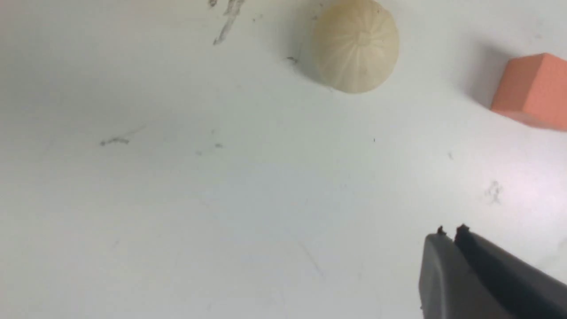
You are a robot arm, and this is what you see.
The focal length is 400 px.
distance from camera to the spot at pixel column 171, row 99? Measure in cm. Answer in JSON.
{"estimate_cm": 25.4}

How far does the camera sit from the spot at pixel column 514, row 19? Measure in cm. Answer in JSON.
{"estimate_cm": 26.0}

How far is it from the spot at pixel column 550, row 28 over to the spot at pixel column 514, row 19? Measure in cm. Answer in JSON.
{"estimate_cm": 2.5}

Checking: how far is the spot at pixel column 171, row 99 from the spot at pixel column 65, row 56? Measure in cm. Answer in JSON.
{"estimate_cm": 6.8}

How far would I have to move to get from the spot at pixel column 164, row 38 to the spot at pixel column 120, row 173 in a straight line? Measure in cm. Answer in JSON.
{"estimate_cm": 8.9}

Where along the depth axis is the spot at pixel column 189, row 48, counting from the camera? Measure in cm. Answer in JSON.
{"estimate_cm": 25.2}

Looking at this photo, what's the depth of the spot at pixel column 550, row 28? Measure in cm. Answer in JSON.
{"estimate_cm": 26.2}

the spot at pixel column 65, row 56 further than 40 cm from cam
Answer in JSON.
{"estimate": false}

